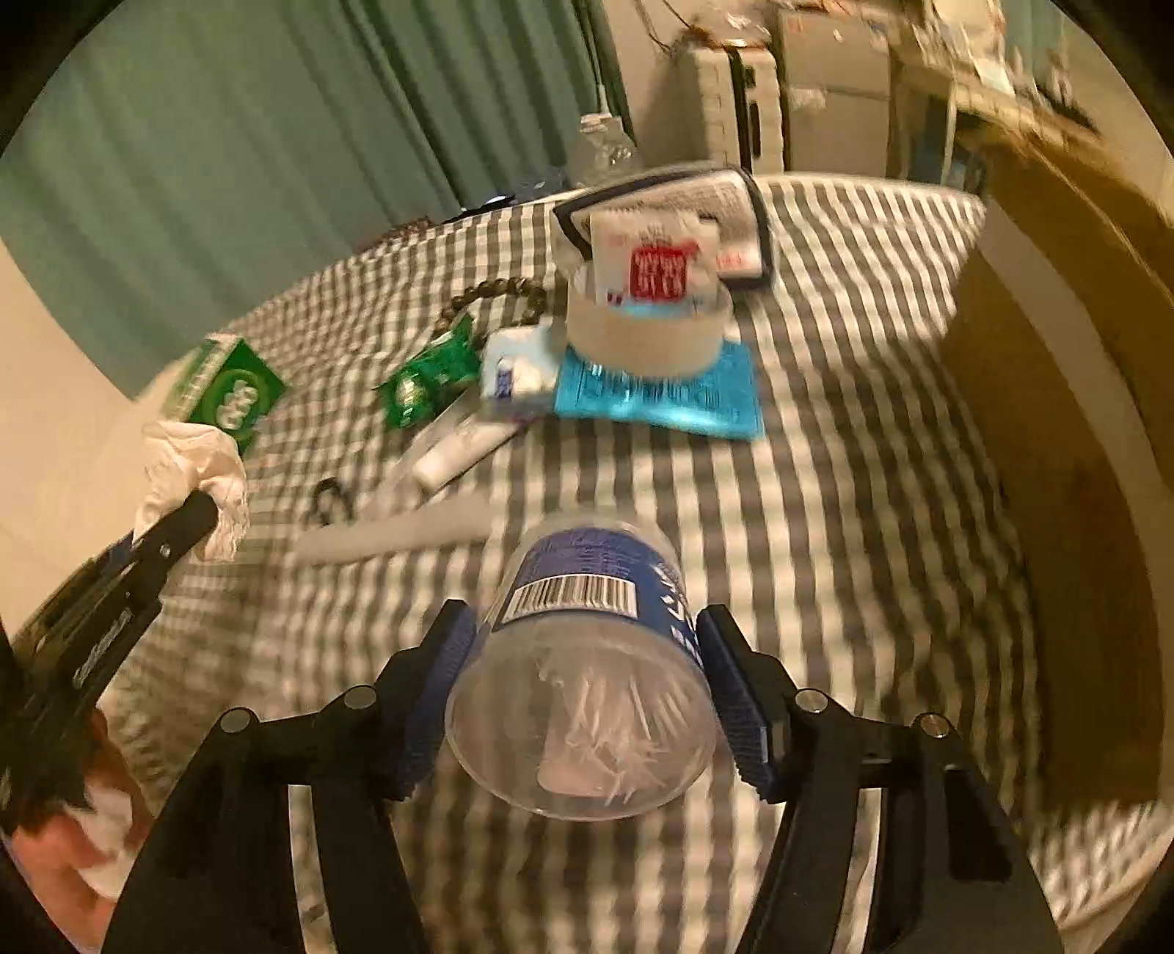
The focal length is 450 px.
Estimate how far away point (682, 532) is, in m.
0.194
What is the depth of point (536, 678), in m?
0.082
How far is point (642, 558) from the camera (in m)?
0.111
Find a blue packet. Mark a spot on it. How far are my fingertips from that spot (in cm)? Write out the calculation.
Where the fingertips would meet: pixel (589, 617), depth ≈ 12.9 cm
Blue packet: pixel (661, 401), depth ≈ 21.0 cm
Ahead = object depth - fingertip depth = 21.0 - 12.9 = 8.1 cm
Right of the fingertips ≈ 3.5 cm
Down from the fingertips ≈ -8.0 cm
Straight-line distance = √(ahead² + right² + down²) = √(8.1² + 3.5² + (-8.0)²) = 11.9 cm
